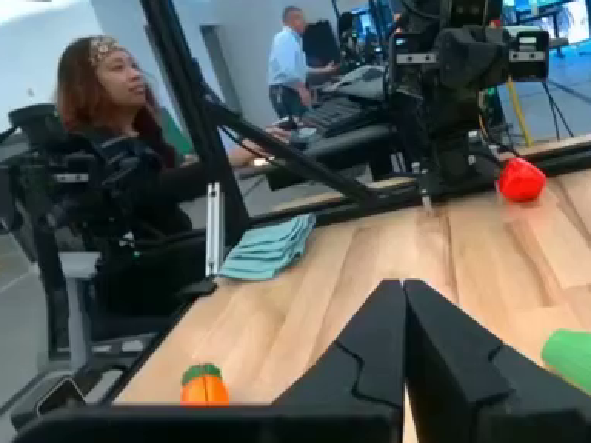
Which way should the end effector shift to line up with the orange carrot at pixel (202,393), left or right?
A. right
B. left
B
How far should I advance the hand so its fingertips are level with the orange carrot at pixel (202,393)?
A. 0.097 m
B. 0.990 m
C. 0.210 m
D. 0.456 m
C
